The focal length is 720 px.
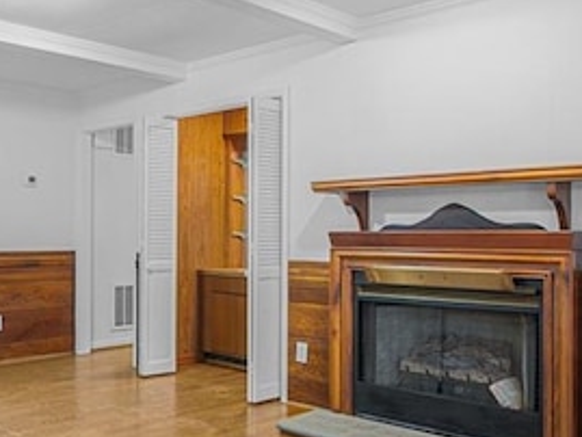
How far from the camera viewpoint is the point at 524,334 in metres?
3.84

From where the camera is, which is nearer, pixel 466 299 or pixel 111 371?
pixel 466 299

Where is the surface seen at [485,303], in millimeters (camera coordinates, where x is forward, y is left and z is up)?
(3938, -983, -444)

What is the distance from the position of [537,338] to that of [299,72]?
2.31 m

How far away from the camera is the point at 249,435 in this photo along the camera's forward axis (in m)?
4.12

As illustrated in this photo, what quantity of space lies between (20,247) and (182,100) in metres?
2.03

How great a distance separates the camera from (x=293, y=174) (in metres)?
5.00

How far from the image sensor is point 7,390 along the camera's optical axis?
4.99 m

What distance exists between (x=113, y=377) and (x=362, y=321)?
2252 mm

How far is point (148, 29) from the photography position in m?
4.77

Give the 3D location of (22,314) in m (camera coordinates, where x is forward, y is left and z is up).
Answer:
(6.17, 2.39, -0.86)

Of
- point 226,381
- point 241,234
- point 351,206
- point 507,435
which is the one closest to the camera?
point 507,435

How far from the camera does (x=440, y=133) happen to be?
4356 millimetres

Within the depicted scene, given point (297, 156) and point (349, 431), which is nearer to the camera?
point (349, 431)

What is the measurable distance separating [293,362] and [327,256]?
778 millimetres

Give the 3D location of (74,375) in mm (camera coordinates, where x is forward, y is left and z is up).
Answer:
(5598, 1734, -1256)

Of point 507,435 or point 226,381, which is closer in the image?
point 507,435

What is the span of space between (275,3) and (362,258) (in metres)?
1.53

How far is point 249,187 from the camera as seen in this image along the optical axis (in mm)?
5023

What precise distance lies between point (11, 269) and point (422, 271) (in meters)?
3.75

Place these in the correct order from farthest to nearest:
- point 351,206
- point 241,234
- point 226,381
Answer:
point 241,234 > point 226,381 > point 351,206

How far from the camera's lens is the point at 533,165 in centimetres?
401

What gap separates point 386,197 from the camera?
14.9 feet
